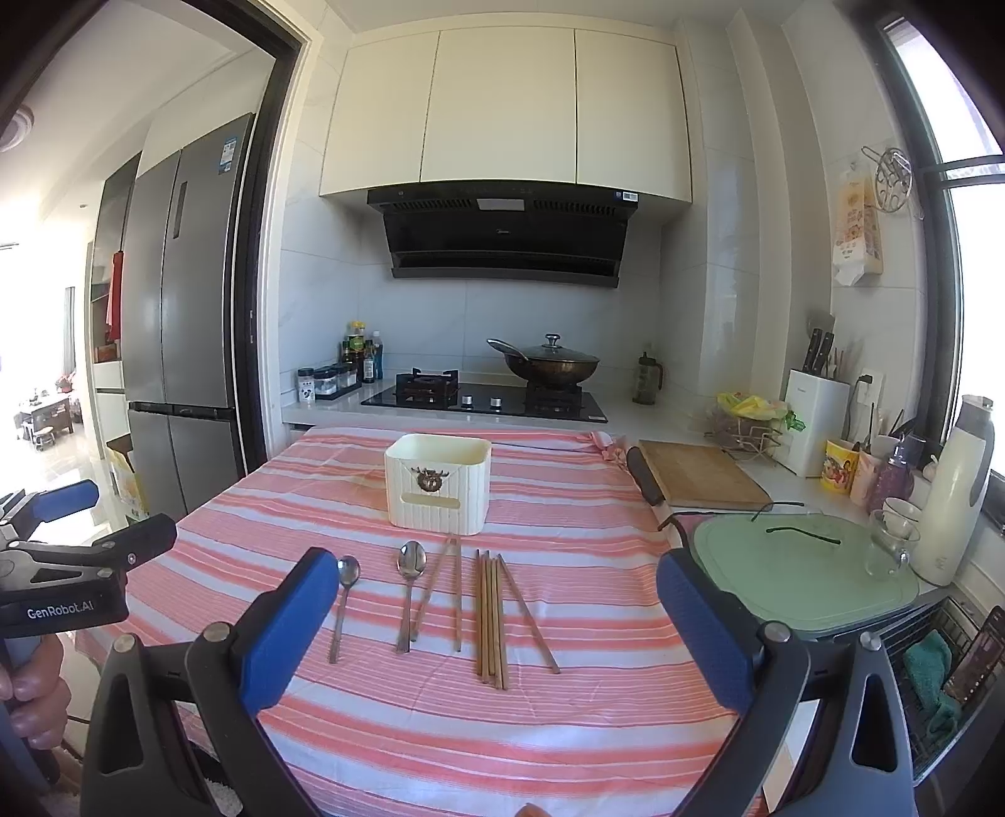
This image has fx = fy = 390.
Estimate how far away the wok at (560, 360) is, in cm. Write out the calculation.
Physical size ≈ 29.5 cm
Opposite edges: (505, 360), (598, 360)
Apparent size = 598 - 505 = 93 px
Depth = focal length × physical size / apparent size = 390 × 29.5 / 93 = 123.7 cm
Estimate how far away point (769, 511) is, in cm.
53.0
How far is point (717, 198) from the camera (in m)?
0.838
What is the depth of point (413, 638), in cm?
38.3
